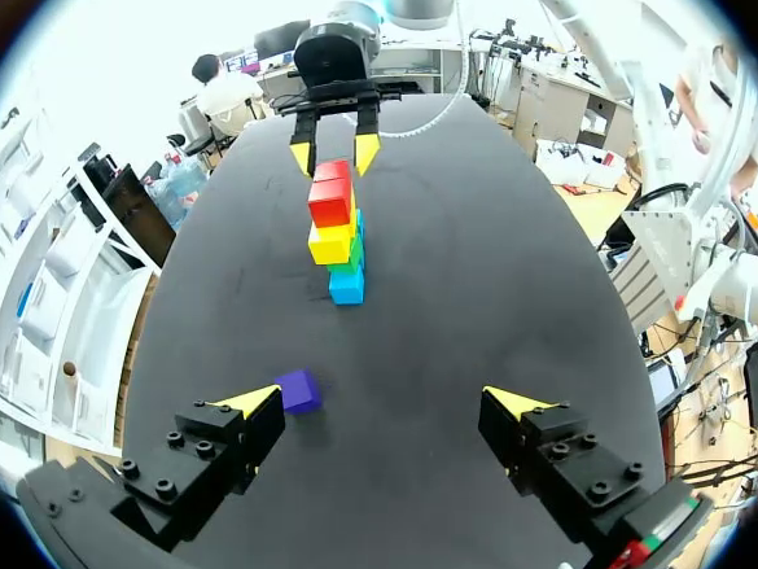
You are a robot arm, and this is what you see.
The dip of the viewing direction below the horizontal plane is 56°.
